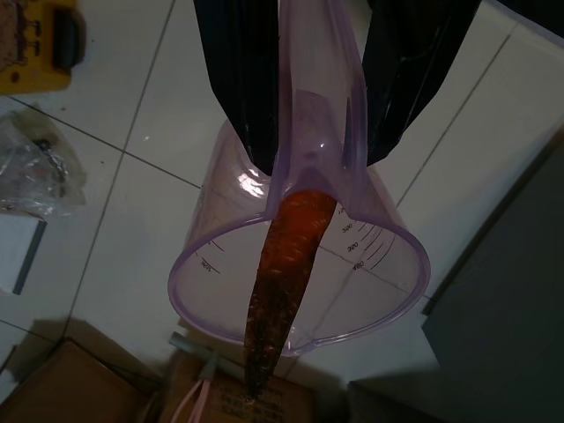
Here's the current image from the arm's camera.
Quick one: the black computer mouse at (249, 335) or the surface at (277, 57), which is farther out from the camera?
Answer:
can't see any black computer mouse
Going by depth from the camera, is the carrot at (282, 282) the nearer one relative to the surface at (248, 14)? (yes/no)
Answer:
no
